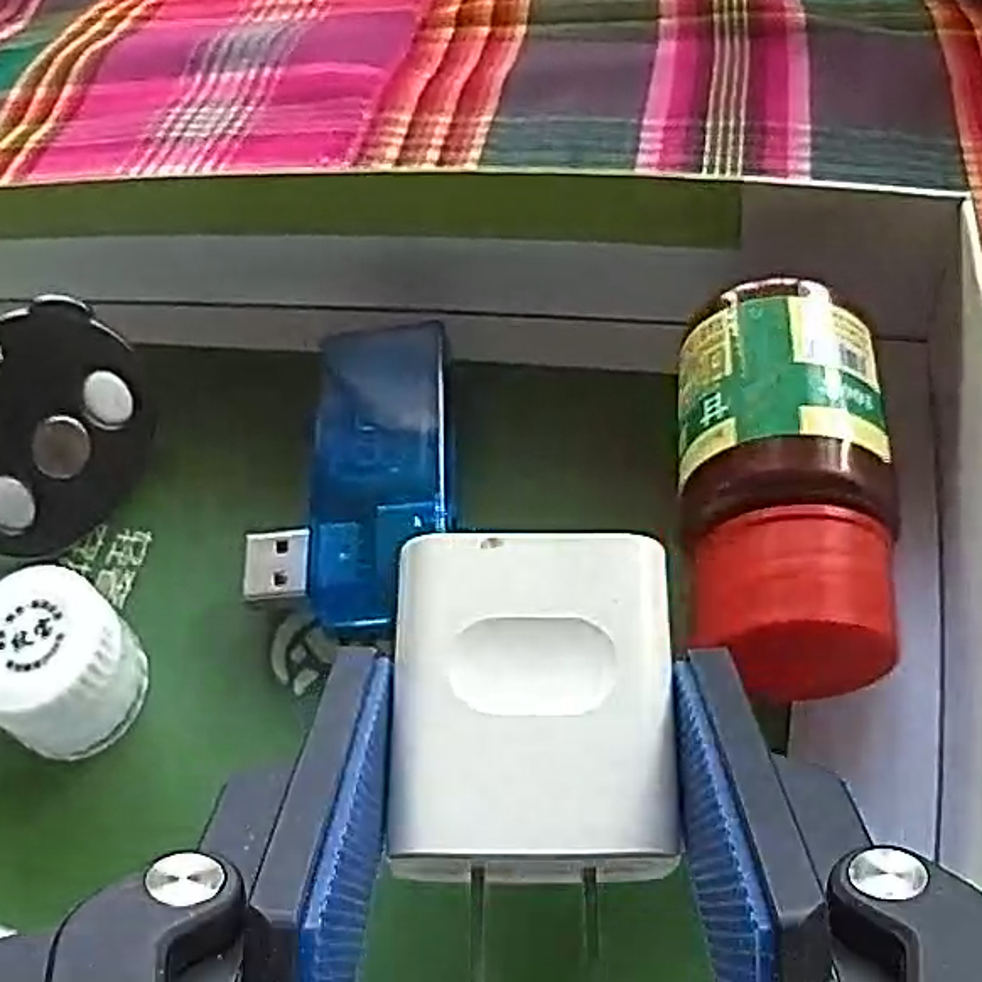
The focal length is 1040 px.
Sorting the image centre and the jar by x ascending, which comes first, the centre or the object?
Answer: the centre
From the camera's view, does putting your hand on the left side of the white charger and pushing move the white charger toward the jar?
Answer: yes
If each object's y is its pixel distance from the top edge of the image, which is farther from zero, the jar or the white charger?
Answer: the white charger
